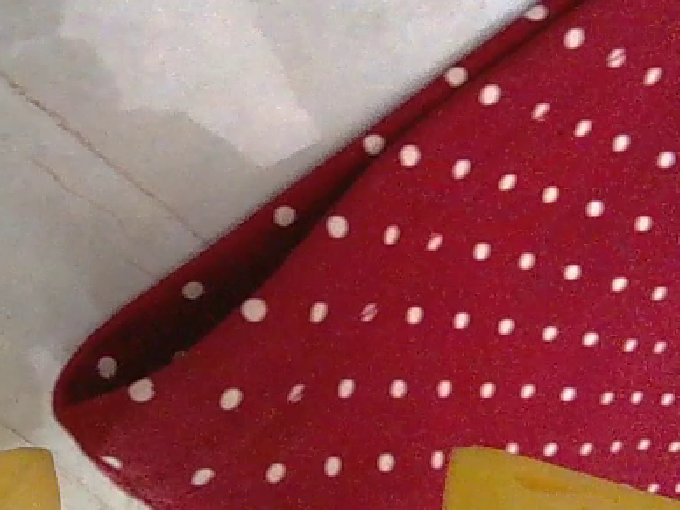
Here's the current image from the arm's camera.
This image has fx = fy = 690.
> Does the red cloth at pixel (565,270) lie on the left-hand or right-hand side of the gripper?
Right!
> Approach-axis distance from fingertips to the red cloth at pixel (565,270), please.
It's 41 millimeters.
